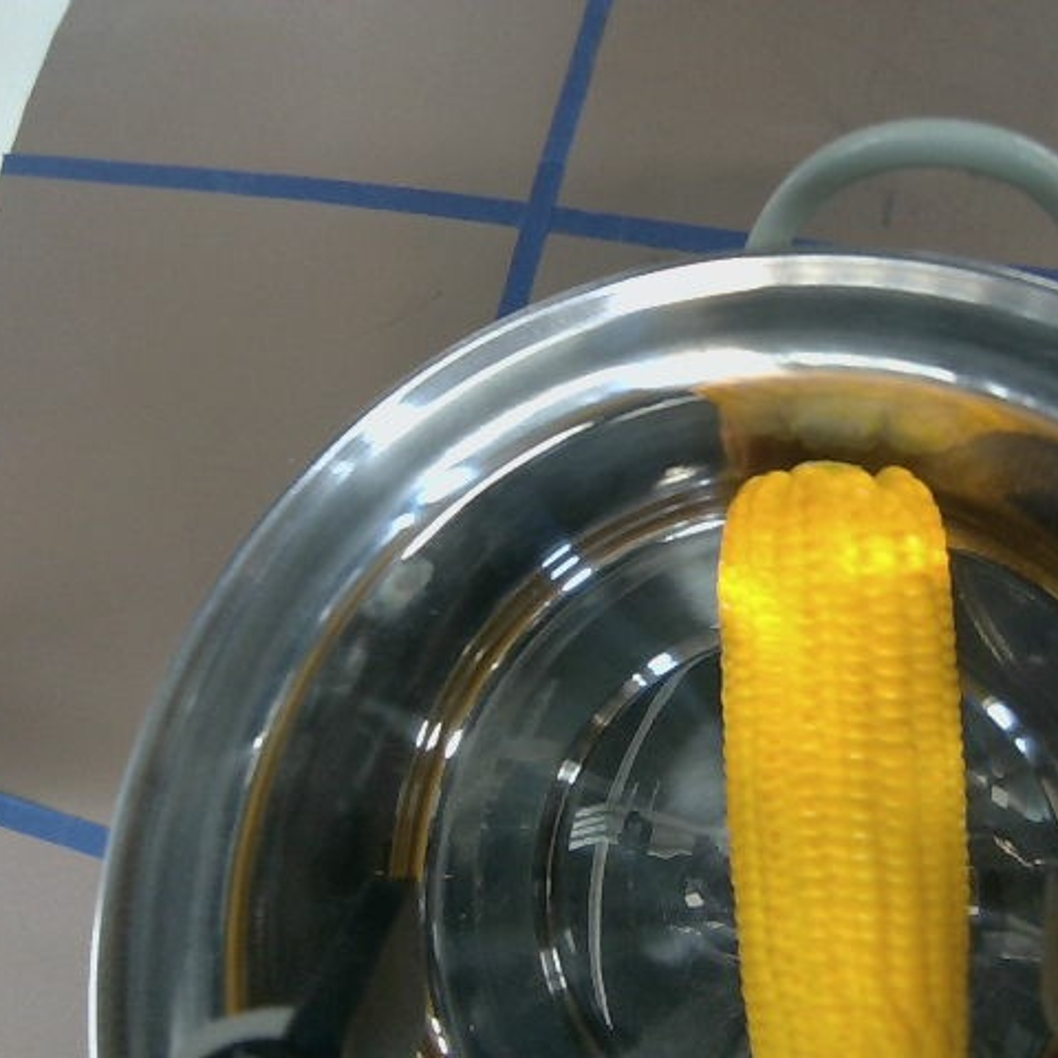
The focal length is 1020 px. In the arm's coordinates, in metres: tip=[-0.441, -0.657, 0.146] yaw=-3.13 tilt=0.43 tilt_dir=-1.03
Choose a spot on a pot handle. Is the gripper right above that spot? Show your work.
Pot handle: at (995, 153)
Spot straight below the gripper: (761, 877)
Gap right in the picture ≈ 0.056 m
Gap up in the picture ≈ 0.134 m
Picture right, in the arm's axes = (cos(yaw), sin(yaw)) = (cos(-3.13), sin(-3.13)) = (-1.000, -0.012)
Picture up, in the arm's axes = (-sin(yaw), cos(yaw)) = (0.012, -1.000)
Move = gap right × picture right + gap up × picture up = 0.056 × (-1.000, -0.012) + 0.134 × (0.012, -1.000) = (-0.054, -0.135) m
New position = tip + move = (-0.441, -0.657) + (-0.054, -0.135) = (-0.495, -0.792) m
Length of the move = √((-0.054)² + (-0.135)²) = 0.145 m
Lined up (within 0.02 m)? 0.145 ≥ 0.02, so no
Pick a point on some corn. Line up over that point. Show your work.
Corn: at (843, 728)
Spot straight below the gripper: (761, 877)
Gap right in the picture ≈ 0.018 m
Gap up in the picture ≈ 0.029 m
Picture right, in the arm's axes = (cos(yaw), sin(yaw)) = (cos(-3.13), sin(-3.13)) = (-1.000, -0.012)
Picture up, in the arm's axes = (-sin(yaw), cos(yaw)) = (0.012, -1.000)
Move = gap right × picture right + gap up × picture up = 0.018 × (-1.000, -0.012) + 0.029 × (0.012, -1.000) = (-0.018, -0.029) m
New position = tip + move = (-0.441, -0.657) + (-0.018, -0.029) = (-0.459, -0.686) m
Length of the move = √((-0.018)² + (-0.029)²) = 0.034 m
Lined up before the move (within 0.02 m)? 0.034 ≥ 0.02, so no
